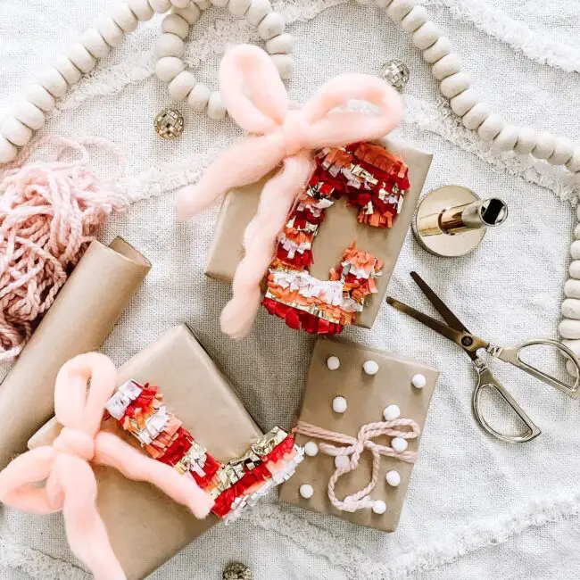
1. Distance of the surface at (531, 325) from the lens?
0.847 m
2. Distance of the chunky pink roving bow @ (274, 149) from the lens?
0.695 m
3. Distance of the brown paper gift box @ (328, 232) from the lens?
0.723 m
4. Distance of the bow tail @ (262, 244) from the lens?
0.698 m
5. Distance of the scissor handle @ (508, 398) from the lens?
0.821 m
